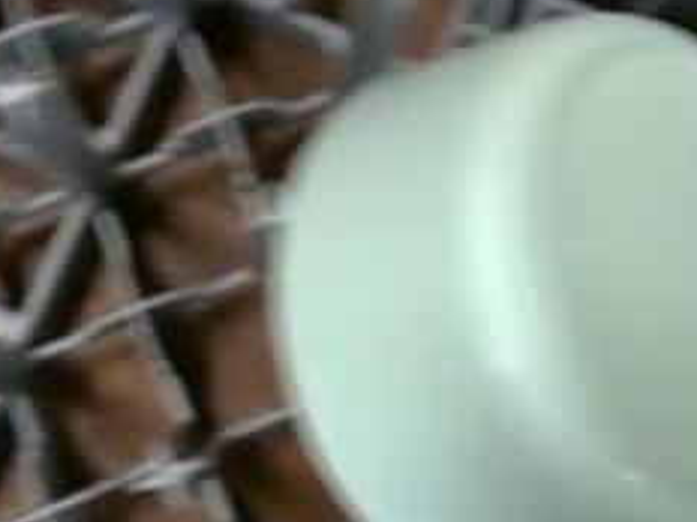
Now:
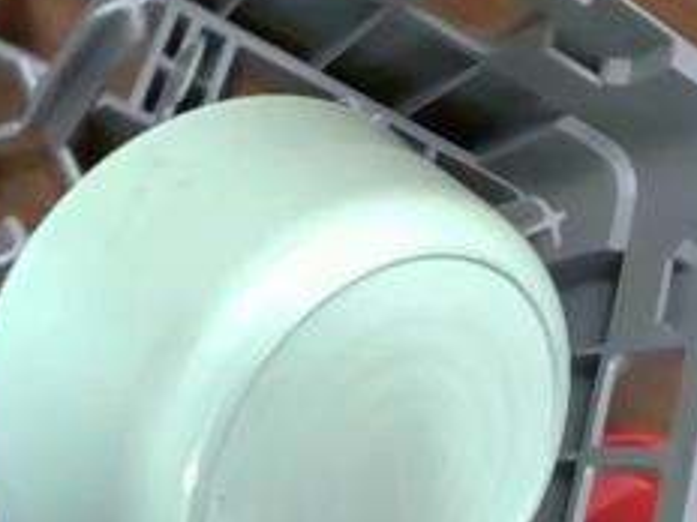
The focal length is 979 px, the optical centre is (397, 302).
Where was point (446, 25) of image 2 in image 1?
out of view
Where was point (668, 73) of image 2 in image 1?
out of view
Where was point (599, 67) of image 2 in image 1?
out of view
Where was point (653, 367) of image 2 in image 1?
out of view
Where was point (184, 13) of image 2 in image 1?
out of view
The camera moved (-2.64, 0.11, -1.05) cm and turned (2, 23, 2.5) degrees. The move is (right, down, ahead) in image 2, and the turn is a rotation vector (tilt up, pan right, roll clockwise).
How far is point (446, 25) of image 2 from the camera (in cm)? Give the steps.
Same point in image 1: out of view, so can't triangulate
Depth: about 25.9 cm
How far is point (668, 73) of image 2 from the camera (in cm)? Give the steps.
Same point in image 1: out of view, so can't triangulate
Depth: about 25.2 cm
